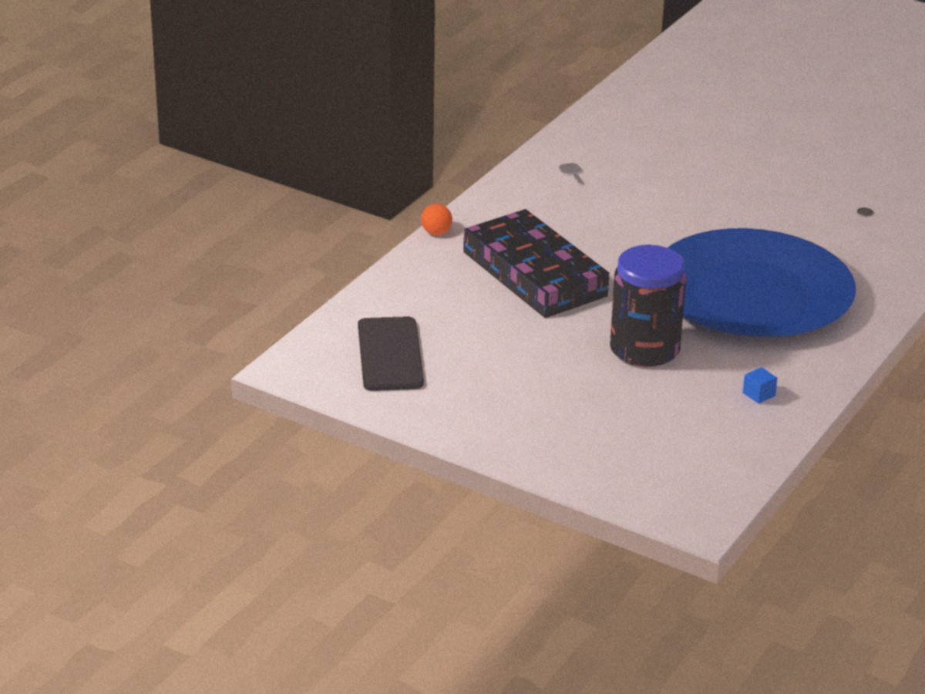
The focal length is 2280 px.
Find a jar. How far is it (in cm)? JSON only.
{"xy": [647, 305], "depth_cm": 259.3}
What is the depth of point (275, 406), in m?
2.599
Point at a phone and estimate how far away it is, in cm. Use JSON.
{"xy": [390, 353], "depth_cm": 264.7}
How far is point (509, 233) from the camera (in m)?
2.823
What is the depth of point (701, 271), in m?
2.815
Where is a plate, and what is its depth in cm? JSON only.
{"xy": [762, 282], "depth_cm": 279.7}
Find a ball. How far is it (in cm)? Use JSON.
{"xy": [436, 219], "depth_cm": 285.9}
